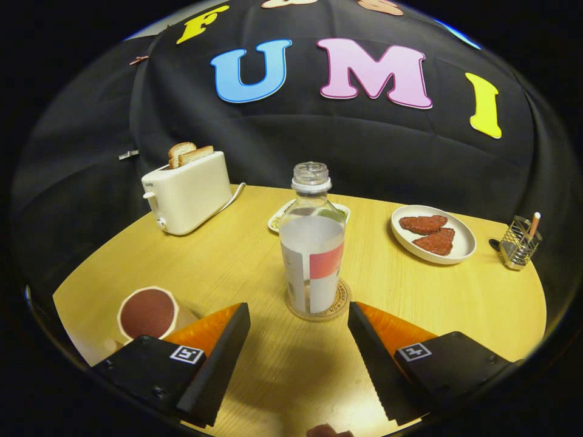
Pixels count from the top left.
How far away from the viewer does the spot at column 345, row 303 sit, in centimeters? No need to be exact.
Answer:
From the viewpoint of this photo, the spot at column 345, row 303 is 23cm away.
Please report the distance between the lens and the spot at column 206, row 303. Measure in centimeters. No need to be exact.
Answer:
The range from the camera to the spot at column 206, row 303 is 25cm.
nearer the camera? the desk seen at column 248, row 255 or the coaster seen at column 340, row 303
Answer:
In this photo, of the desk seen at column 248, row 255 and the coaster seen at column 340, row 303, the one closer to the camera is the coaster.
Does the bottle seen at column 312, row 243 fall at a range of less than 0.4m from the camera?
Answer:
yes
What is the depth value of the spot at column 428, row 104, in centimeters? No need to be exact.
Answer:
The range from the camera to the spot at column 428, row 104 is 38cm.
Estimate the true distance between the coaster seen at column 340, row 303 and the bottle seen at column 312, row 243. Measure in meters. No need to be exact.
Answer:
Taking depth into account, the coaster seen at column 340, row 303 and the bottle seen at column 312, row 243 are 0.14m apart.
